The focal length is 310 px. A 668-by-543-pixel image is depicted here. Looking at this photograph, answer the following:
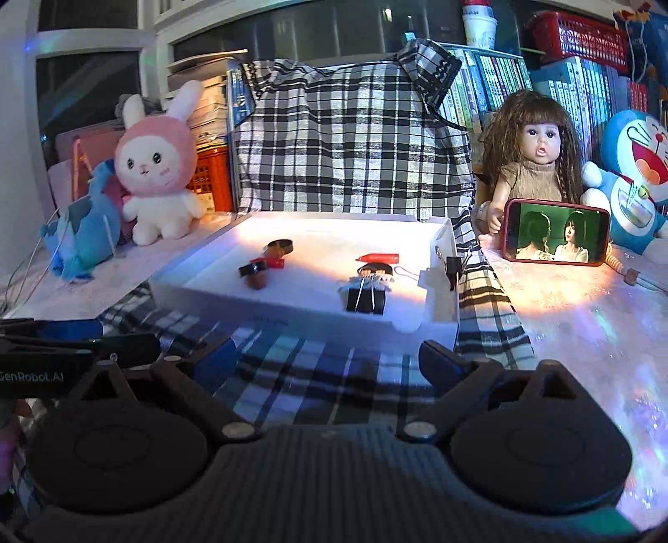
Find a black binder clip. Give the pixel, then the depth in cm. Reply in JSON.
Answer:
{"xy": [366, 299], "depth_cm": 27.3}

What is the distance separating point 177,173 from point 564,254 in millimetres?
604

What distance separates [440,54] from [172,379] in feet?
1.577

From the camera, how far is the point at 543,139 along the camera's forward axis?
0.320 metres

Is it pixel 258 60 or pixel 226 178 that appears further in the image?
pixel 226 178

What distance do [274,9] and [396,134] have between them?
57.8 centimetres

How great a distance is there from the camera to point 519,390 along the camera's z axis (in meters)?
0.071

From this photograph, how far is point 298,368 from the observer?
21.9 cm

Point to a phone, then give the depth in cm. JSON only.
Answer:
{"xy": [555, 232], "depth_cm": 31.8}

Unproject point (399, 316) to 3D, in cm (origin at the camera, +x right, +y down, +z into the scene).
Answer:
(6.0, 4.4, 26.4)

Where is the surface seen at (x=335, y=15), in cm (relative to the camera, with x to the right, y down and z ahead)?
(1.6, -66.3, 63.1)

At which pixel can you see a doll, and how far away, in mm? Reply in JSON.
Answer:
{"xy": [538, 167], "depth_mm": 351}

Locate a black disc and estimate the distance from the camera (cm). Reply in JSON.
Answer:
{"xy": [253, 268], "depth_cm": 32.9}

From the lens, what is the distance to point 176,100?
1.476 feet

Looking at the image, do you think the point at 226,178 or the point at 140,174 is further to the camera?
the point at 226,178

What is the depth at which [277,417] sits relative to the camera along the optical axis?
7.08 inches

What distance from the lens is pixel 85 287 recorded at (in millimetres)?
363

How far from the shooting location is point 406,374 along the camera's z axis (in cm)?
20.8

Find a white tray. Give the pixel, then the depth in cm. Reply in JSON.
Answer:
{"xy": [292, 311], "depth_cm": 23.7}

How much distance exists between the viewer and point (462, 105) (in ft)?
1.553

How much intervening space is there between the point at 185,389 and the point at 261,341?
184 mm

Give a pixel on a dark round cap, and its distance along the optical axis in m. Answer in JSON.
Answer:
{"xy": [280, 244], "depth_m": 0.401}

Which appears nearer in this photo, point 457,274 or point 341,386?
point 341,386
